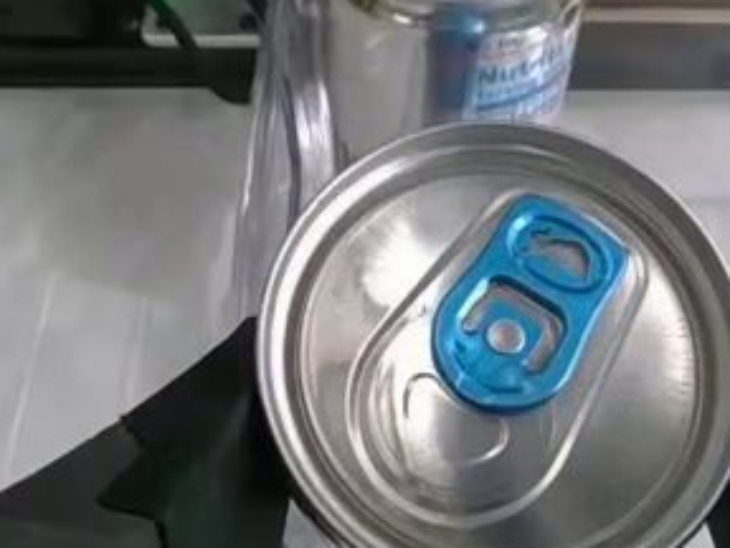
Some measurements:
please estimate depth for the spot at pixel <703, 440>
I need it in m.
0.084

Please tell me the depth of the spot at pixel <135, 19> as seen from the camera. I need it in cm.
31.1

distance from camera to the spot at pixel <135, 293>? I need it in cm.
27.4

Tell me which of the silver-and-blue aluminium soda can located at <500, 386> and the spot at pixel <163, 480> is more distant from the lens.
silver-and-blue aluminium soda can located at <500, 386>

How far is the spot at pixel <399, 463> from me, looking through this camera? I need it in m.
0.087

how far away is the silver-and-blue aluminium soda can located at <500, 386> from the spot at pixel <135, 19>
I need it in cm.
26.8

